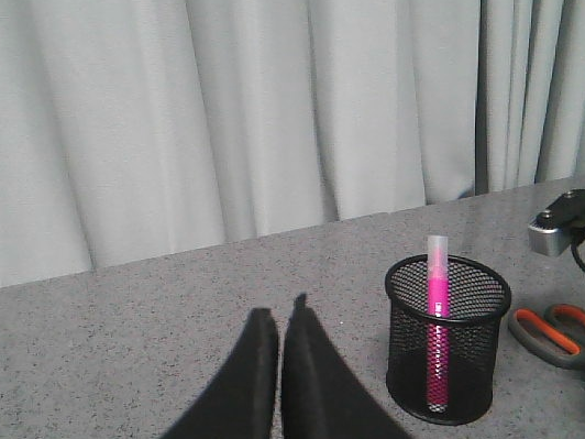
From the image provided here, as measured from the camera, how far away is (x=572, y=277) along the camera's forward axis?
23.00 inches

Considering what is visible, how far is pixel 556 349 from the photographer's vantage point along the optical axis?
0.482m

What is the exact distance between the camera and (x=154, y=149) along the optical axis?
59.4 cm

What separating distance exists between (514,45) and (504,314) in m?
0.474

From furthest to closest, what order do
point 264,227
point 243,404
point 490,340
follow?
point 264,227 > point 490,340 > point 243,404

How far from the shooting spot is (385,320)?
52.6cm

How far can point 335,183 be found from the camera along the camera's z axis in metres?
0.709

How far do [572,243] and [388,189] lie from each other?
1.074 feet

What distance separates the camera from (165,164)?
0.591 metres

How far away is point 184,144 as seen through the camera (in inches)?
23.20

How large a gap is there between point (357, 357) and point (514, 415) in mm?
127

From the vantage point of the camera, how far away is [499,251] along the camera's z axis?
636 mm

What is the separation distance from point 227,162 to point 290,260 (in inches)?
5.54

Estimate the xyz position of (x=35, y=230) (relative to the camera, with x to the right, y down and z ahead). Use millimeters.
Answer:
(-276, 12, 583)

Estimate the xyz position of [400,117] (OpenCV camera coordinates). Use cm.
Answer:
(13.5, -12.7, 67.2)

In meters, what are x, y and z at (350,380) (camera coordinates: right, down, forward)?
(0.009, 0.025, 0.085)

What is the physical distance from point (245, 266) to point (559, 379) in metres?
0.326

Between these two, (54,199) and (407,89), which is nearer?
(54,199)

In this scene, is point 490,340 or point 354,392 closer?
point 354,392

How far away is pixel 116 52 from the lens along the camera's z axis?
0.557 m

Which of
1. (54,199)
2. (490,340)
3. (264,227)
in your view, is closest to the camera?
(490,340)

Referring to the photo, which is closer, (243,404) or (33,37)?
(243,404)

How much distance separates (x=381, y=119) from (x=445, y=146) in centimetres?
15.1
